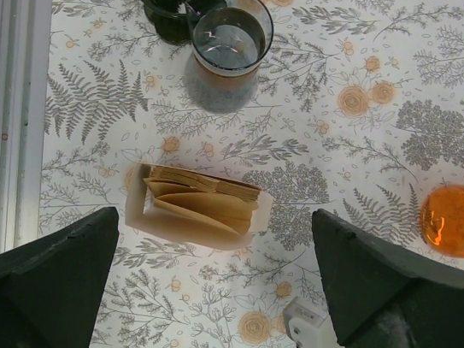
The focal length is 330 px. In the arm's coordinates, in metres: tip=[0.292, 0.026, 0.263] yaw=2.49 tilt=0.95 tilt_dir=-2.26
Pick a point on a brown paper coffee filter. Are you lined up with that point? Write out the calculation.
Brown paper coffee filter: pixel (179, 210)
Spot straight below the gripper: (205, 209)
Offset right in the picture ≈ -0.024 m
Offset up in the picture ≈ -0.002 m
Picture right, in the arm's axes = (cos(yaw), sin(yaw)) = (cos(2.49), sin(2.49)) = (-0.795, 0.606)
Picture up, in the arm's axes = (-sin(yaw), cos(yaw)) = (-0.606, -0.795)
Move = offset right × picture right + offset up × picture up = -0.024 × (-0.795, 0.606) + (-0.002) × (-0.606, -0.795) = (0.020, -0.013) m
New position = tip + move = (0.292, 0.026) + (0.020, -0.013) = (0.312, 0.013) m
Length of the move = √(0.020² + (-0.013)²) = 0.024 m
Lined up (within 0.02 m)? 0.024 ≥ 0.02, so no
